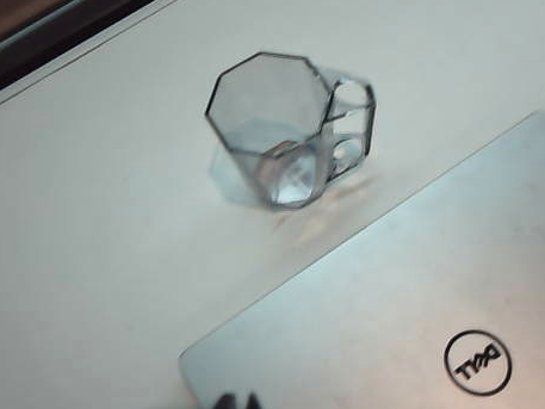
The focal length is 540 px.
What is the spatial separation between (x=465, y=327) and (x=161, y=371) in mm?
212

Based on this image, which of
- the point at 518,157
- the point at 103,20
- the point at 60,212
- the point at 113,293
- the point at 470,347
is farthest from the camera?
the point at 103,20

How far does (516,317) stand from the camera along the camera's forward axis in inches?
13.46

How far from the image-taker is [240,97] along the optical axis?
374 millimetres

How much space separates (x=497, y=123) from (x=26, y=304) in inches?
15.57

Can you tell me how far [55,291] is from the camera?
432mm

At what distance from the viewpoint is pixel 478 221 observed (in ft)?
1.218

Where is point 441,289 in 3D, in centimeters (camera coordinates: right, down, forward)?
(11.3, 5.6, 35.7)

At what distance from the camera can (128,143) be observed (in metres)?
0.477

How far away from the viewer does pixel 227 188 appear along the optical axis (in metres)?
0.442

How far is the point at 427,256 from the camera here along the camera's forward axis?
14.47 inches

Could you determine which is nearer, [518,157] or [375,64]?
[518,157]

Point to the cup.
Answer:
(270, 137)

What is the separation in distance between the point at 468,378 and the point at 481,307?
4.6cm

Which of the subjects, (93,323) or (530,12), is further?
(530,12)

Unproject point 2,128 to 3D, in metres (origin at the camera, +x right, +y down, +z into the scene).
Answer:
(-0.247, -0.070, 0.509)

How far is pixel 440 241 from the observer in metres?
0.370
